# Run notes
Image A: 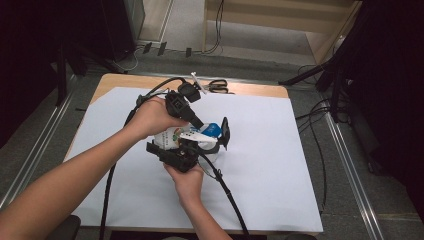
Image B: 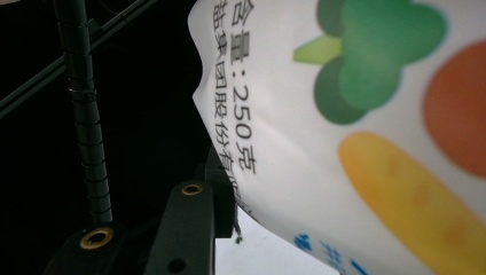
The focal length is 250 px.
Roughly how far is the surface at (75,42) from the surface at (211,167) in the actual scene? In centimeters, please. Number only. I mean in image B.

14.9

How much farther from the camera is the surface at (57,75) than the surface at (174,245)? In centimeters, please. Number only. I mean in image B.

81.4

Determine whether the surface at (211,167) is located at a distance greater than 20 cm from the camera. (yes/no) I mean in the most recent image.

No

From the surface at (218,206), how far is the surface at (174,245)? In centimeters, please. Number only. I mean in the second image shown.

2.9

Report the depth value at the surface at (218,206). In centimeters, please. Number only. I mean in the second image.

8.8

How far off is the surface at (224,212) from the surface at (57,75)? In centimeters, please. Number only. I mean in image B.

104.6

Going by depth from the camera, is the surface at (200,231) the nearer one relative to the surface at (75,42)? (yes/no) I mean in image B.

Yes

